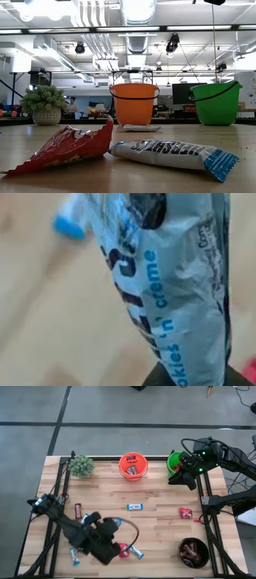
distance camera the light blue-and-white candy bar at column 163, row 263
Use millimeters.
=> The light blue-and-white candy bar at column 163, row 263 sits about 69 millimetres away.
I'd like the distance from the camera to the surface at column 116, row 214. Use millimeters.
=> Roughly 66 millimetres from the viewpoint.
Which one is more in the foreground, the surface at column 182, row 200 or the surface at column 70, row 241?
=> The surface at column 182, row 200 is closer.
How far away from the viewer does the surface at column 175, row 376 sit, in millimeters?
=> That's 84 millimetres.
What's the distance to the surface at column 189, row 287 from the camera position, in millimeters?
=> Maybe 72 millimetres.
